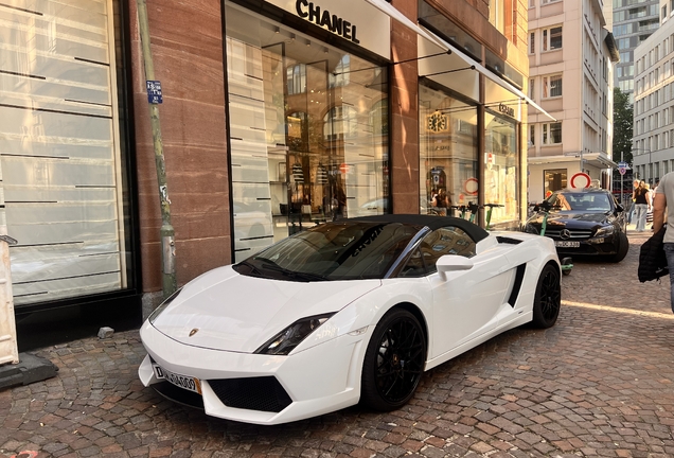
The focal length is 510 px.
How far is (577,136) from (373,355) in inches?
1573

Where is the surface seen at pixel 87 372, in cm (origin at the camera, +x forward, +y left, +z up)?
(412, 203, -117)

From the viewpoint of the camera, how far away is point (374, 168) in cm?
1084

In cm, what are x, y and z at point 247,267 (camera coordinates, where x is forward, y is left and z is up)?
(413, 73, -32)

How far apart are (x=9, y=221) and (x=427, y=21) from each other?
9768 millimetres

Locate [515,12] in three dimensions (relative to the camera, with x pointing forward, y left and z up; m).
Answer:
(18.48, -6.53, 7.93)

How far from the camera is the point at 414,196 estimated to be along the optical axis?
37.7ft

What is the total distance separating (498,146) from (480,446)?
16.3 m

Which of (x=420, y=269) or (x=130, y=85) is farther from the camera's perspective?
(x=130, y=85)

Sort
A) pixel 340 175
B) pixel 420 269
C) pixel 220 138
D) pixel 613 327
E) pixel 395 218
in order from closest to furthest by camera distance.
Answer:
pixel 420 269
pixel 395 218
pixel 613 327
pixel 220 138
pixel 340 175

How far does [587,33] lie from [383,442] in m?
46.0

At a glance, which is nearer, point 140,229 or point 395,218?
point 395,218

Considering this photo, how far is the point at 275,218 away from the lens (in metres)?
8.17

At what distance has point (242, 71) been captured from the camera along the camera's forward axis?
7.62m

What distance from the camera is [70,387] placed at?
3.81 m

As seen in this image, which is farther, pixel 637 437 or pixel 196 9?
pixel 196 9

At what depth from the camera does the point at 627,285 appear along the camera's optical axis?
786cm

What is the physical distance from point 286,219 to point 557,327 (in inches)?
184

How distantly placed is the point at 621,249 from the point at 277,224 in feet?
23.1

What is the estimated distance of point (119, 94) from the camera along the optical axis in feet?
18.1

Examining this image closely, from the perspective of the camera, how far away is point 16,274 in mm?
4895

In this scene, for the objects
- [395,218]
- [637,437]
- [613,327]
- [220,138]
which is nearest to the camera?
[637,437]

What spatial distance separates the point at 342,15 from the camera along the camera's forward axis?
891cm
